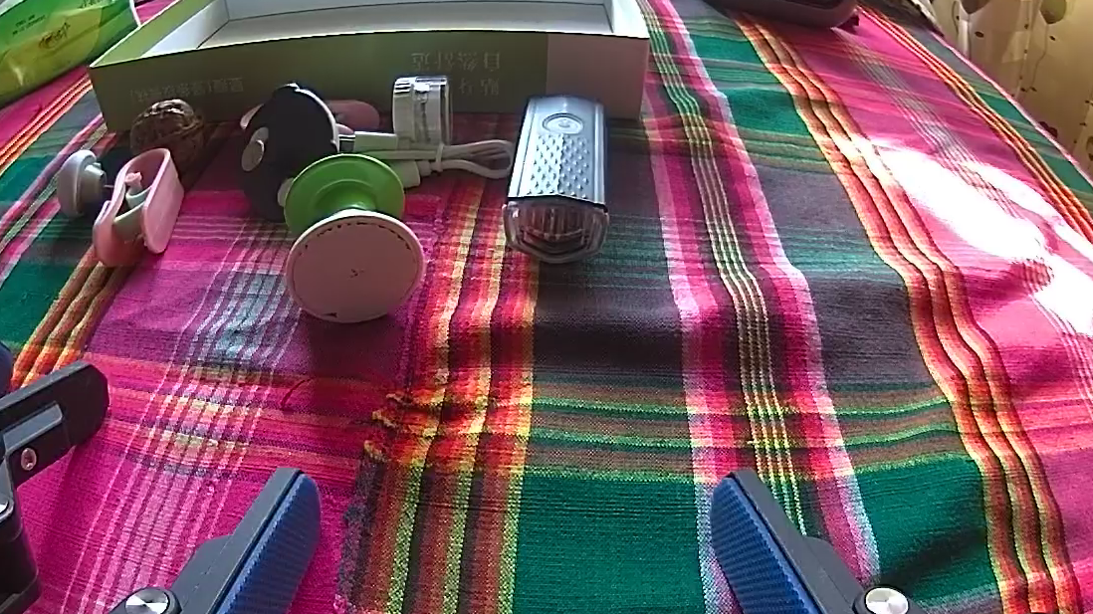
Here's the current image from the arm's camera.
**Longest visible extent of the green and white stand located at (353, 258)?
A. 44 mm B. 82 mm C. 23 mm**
A. 44 mm

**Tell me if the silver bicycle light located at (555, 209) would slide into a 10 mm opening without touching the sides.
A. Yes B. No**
B. No

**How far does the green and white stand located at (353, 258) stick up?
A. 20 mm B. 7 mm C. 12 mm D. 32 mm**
D. 32 mm

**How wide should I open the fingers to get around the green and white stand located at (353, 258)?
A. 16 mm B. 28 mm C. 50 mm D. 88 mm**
B. 28 mm

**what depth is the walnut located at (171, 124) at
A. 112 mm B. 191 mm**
B. 191 mm

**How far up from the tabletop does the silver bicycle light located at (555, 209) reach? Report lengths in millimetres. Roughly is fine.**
22 mm

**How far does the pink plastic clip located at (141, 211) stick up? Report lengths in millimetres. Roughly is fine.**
17 mm

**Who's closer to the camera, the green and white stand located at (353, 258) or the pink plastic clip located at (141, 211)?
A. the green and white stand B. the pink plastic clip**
A. the green and white stand

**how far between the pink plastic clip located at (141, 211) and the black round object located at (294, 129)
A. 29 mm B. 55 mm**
B. 55 mm

